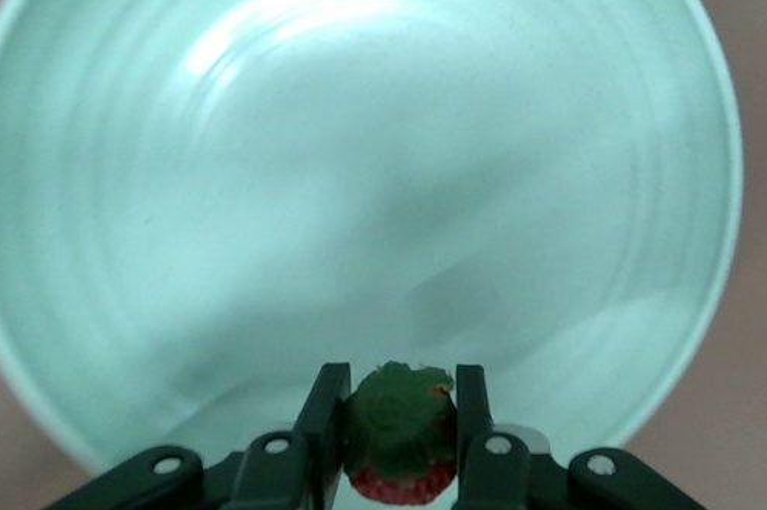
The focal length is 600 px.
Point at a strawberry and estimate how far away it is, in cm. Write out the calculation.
Location: (400, 413)
Edges: (399, 363), (399, 504)
Size in the image = 504 - 363 = 141 px
True size ≈ 3.1 cm
Depth = focal length × true size / size in the image = 600 × 3.1 / 141 = 13.2 cm
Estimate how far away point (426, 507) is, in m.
0.181
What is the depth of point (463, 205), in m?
0.177
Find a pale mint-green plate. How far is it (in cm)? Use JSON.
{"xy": [352, 86], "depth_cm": 16.5}
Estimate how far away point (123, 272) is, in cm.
16.1
